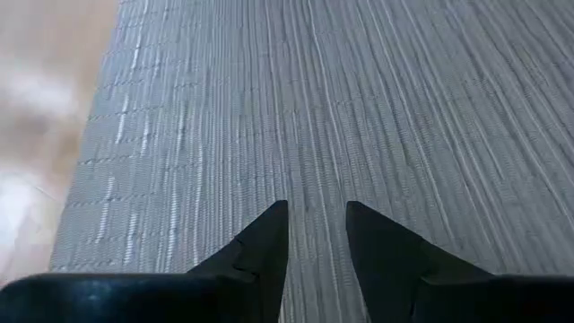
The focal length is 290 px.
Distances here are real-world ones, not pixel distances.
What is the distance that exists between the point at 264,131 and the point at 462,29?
0.405 ft

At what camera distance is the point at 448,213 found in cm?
11.7

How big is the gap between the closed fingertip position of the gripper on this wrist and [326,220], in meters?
0.015

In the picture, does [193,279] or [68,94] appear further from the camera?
[68,94]

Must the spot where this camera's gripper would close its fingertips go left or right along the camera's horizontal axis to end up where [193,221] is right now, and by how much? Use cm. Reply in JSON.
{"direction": "left", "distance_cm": 5.3}

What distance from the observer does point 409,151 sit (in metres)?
0.130

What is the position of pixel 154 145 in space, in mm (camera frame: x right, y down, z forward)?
(-71, -10, 152)

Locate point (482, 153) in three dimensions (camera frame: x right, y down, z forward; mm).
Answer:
(84, -5, 125)

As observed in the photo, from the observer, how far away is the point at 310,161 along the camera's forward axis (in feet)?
0.445

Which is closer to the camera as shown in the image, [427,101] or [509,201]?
[509,201]

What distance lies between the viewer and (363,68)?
155 millimetres

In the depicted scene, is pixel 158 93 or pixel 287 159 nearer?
pixel 287 159

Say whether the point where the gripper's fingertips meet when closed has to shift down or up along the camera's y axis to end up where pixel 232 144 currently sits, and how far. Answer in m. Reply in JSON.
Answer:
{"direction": "up", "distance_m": 0.029}

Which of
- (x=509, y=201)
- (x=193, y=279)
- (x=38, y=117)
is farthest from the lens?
(x=38, y=117)

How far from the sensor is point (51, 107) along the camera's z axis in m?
0.176

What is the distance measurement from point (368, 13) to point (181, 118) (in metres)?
0.126

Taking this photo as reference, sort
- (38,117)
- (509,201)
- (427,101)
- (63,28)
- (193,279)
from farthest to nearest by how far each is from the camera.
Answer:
1. (63,28)
2. (38,117)
3. (427,101)
4. (509,201)
5. (193,279)

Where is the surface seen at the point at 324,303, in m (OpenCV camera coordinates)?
(0.013, 0.052, 0.109)

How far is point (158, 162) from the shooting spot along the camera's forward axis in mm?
147

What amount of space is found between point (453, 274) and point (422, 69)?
122 millimetres

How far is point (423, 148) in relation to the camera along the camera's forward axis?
0.425 ft

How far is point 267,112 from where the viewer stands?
15.2cm

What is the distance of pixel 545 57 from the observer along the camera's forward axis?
0.143m

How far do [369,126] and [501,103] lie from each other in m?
0.062

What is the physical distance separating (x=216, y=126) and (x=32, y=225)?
102mm

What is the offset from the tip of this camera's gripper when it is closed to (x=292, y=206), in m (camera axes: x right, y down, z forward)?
(-0.009, -0.001, 0.017)

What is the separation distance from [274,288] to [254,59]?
13.5cm
